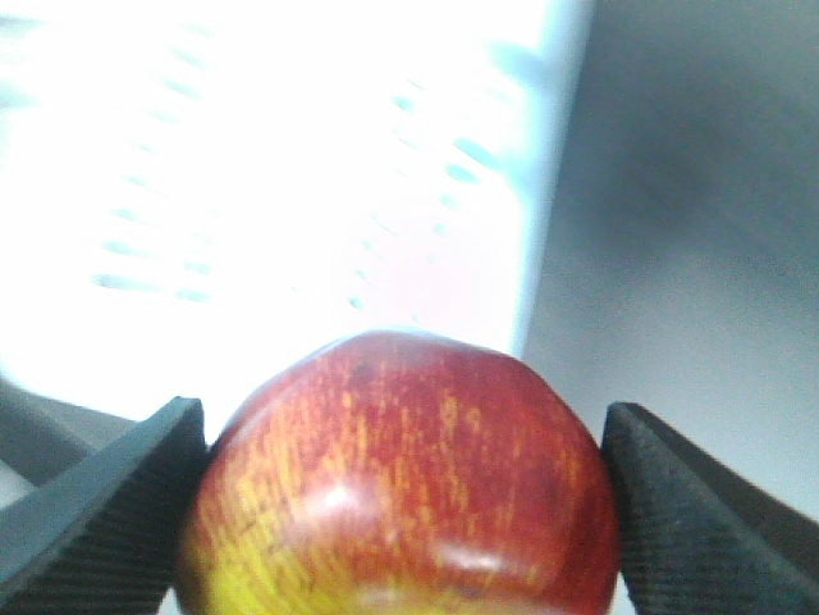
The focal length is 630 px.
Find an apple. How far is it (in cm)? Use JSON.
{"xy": [407, 474], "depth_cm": 8.6}
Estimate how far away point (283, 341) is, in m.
0.254
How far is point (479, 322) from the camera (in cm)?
25.6
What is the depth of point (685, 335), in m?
0.276
